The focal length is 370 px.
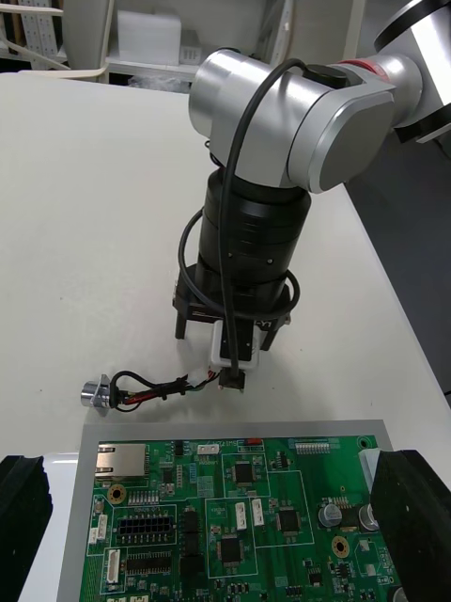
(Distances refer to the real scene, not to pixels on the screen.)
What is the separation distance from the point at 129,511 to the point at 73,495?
0.097 feet

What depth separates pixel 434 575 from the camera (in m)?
0.076

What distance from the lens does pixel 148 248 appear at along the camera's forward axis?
52.6 cm

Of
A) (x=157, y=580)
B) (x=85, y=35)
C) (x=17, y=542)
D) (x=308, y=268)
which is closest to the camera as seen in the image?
(x=17, y=542)

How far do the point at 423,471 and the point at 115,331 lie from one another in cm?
39.0

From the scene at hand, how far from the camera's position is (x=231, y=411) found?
40.5 centimetres

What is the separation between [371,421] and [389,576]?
0.082 metres

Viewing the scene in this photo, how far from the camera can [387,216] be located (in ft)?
6.930

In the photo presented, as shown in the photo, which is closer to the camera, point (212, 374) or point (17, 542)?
point (17, 542)

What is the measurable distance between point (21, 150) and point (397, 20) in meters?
0.580

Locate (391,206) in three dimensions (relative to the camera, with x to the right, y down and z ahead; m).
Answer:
(1.006, -0.554, 2.185)

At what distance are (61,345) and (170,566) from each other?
0.976 ft

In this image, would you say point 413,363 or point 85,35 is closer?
point 413,363

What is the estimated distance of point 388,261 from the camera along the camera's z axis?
6.132 ft

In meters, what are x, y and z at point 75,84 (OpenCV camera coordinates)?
(-0.321, -0.471, 0.798)

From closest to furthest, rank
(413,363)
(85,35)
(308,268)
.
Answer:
(413,363)
(308,268)
(85,35)

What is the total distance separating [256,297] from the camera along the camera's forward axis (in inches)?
13.24

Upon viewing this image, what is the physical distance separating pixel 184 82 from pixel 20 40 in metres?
0.955

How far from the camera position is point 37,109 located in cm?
71.0

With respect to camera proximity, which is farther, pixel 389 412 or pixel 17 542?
pixel 389 412

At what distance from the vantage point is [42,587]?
0.286 metres

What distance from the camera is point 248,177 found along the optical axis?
26.8cm

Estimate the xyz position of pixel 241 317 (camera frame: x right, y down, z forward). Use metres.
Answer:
(0.016, 0.016, 0.323)
